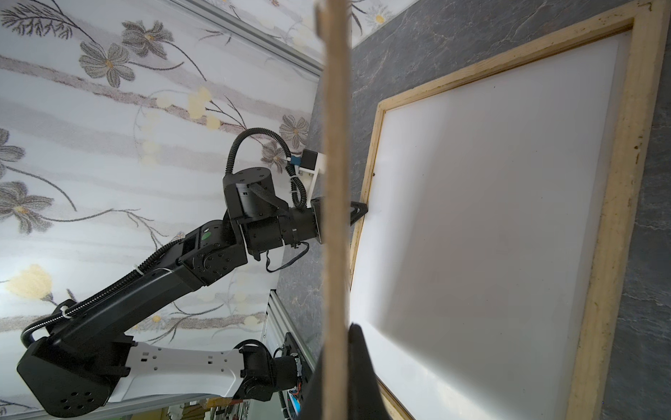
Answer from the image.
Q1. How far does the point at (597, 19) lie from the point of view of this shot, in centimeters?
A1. 20.9 cm

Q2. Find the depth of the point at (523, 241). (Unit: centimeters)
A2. 23.9 cm

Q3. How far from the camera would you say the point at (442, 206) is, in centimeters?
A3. 32.6 cm

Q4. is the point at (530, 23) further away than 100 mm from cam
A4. Yes

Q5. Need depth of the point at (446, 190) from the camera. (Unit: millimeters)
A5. 323 mm

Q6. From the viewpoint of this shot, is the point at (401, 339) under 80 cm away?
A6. Yes

